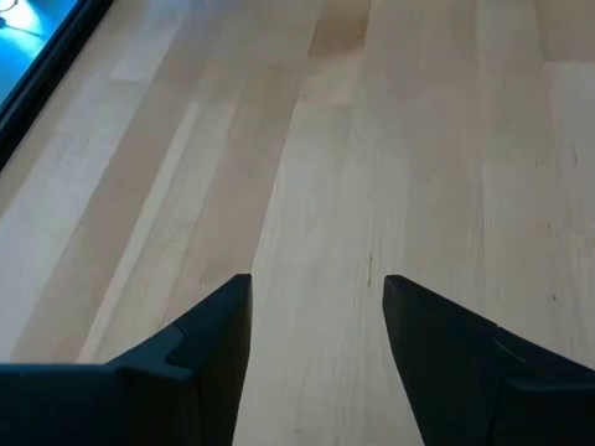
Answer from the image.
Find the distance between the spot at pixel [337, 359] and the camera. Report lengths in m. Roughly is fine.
about 0.22 m
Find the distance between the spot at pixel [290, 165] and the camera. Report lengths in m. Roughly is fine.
about 0.30 m
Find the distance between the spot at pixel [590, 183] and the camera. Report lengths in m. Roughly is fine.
about 0.27 m
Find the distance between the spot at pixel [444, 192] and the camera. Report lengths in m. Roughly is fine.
about 0.27 m
